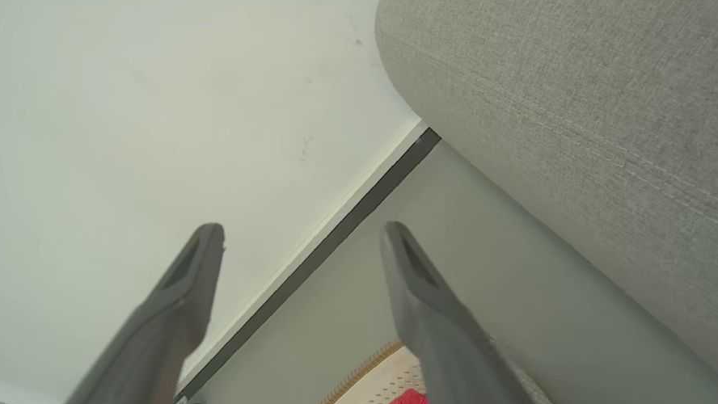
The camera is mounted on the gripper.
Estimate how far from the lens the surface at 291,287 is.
0.869 metres
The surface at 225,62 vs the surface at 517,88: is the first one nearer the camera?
Nope
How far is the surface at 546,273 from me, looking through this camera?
0.527 metres
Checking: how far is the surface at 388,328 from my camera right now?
0.661 metres
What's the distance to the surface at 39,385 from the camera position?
0.832 metres
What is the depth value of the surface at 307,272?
0.858 metres
